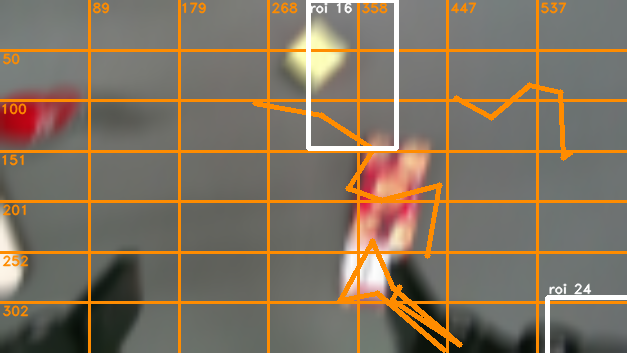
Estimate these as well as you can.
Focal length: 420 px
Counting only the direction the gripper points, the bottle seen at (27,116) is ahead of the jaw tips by 32.1 cm.
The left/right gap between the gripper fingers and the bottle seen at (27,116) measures 28.4 cm left.
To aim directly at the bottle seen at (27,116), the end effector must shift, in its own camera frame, up.
